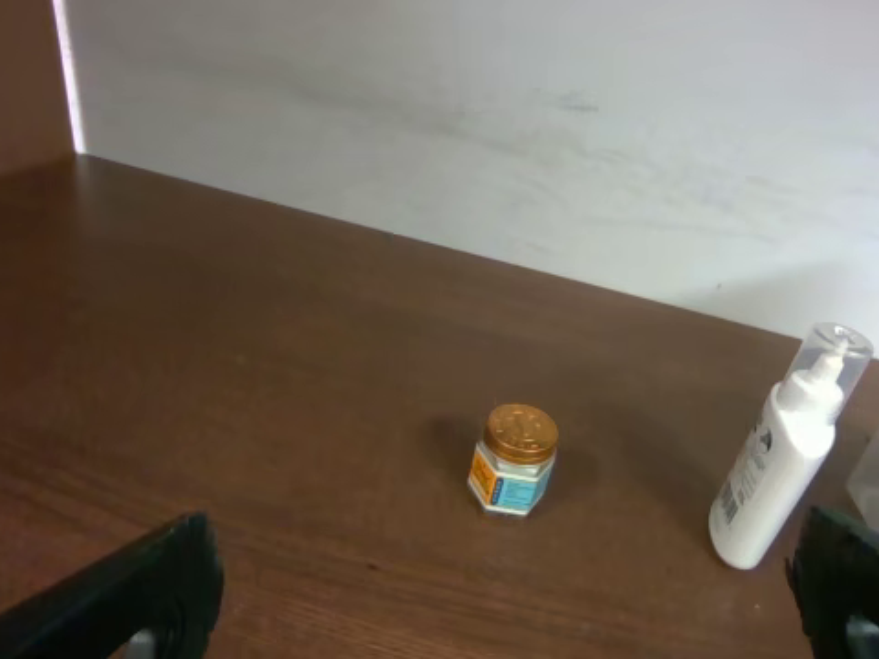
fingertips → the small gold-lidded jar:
21.8 centimeters
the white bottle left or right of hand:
right
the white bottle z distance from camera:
29.0 centimeters
